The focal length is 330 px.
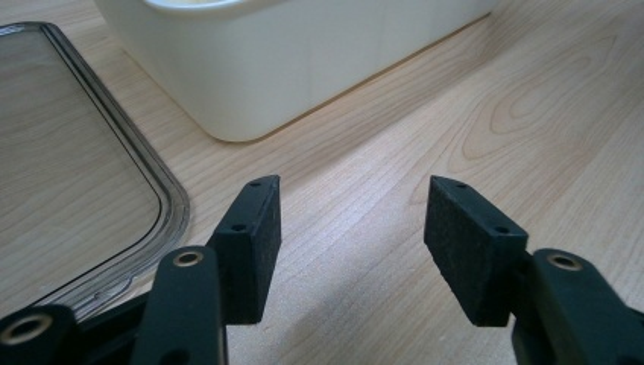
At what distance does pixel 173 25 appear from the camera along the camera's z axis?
0.440 feet

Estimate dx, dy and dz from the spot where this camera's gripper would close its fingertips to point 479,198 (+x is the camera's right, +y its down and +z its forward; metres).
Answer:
(0.031, -0.003, -0.029)

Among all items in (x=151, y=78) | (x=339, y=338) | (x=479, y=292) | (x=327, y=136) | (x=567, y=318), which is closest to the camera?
(x=567, y=318)

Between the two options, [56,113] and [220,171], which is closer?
[220,171]

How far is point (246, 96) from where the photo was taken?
160 mm

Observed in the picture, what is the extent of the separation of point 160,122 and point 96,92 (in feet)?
0.193

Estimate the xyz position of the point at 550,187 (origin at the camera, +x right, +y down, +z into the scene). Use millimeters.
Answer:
(113, 2, 162)

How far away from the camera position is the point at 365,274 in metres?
0.135

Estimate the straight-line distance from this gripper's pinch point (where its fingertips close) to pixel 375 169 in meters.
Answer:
0.063

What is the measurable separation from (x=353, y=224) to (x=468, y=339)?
0.063m

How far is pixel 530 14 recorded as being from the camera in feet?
0.951

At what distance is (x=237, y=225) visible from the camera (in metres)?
0.074

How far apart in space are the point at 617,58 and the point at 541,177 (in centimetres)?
15.5

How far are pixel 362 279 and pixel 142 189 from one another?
115 mm

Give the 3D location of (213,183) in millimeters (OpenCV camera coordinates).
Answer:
(-55, 0, 168)

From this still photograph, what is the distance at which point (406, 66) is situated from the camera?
0.237 m

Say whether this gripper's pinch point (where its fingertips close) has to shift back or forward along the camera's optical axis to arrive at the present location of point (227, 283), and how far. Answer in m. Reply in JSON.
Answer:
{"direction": "back", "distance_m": 0.041}

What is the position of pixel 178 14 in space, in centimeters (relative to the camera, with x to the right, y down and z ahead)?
(-5.7, -6.6, 12.9)

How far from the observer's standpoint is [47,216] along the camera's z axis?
15.4cm

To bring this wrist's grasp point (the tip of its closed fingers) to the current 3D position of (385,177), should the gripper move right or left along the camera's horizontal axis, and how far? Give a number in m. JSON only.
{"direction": "right", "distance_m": 0.022}

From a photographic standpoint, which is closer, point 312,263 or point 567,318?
point 567,318

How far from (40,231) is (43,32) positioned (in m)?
0.224

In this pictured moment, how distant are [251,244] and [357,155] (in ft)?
0.384

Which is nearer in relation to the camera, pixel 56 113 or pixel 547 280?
pixel 547 280

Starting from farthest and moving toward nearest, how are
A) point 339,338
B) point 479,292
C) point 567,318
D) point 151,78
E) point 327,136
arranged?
1. point 151,78
2. point 327,136
3. point 339,338
4. point 479,292
5. point 567,318

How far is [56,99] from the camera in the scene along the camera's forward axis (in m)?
0.215

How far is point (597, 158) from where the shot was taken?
0.572 feet
